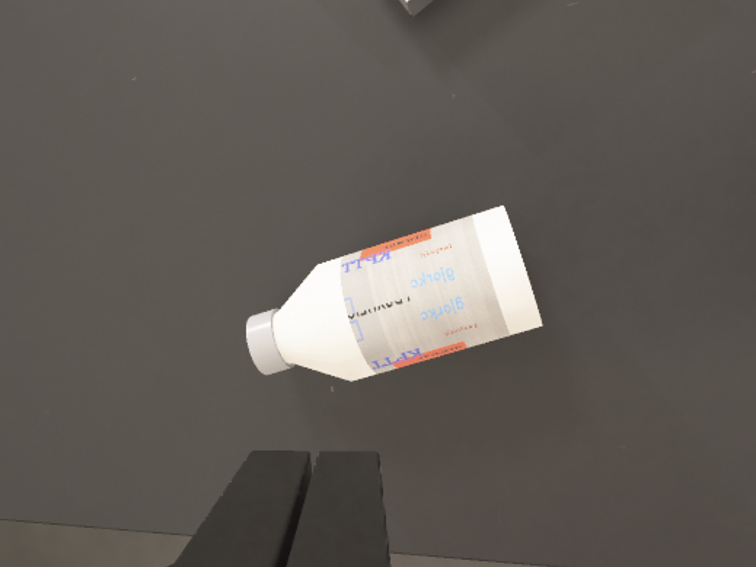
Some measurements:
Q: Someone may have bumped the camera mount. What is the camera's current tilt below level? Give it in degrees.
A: 78 degrees
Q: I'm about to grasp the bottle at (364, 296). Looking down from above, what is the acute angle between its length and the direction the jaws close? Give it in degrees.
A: 18 degrees
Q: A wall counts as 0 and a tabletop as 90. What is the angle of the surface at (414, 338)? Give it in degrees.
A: 60 degrees
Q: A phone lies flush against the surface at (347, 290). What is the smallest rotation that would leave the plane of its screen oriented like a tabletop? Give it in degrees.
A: 31 degrees
